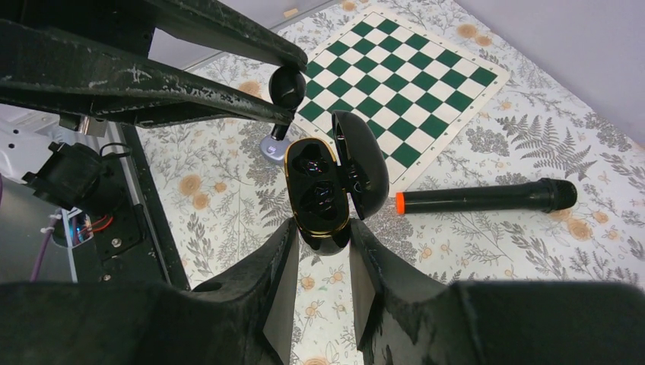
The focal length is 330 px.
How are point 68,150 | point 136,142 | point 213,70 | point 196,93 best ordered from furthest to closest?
point 213,70 > point 136,142 > point 68,150 > point 196,93

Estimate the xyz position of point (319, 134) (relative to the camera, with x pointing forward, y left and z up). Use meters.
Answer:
(0.578, 0.011, 0.091)

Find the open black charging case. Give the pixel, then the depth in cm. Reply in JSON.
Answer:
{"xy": [318, 190], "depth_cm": 13.8}

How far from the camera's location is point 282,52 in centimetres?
12.0

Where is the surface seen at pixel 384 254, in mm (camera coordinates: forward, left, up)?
(99, -18, -20)

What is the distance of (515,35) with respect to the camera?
61.0cm

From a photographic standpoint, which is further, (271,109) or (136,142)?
(136,142)

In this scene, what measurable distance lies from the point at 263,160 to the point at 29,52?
1.578 ft

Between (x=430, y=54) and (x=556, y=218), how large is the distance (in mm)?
367

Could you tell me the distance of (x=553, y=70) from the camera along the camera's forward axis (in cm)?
57.9

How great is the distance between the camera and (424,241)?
47.7cm

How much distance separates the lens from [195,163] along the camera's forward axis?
0.58 metres

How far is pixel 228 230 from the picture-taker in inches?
20.38

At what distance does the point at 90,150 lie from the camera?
0.46 metres

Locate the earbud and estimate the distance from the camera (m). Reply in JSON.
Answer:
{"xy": [287, 84], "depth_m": 0.127}

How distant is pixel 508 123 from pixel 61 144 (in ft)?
2.20

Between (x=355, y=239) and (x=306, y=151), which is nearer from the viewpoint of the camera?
(x=355, y=239)

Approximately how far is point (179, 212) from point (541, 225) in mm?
555

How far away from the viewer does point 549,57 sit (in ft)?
1.88
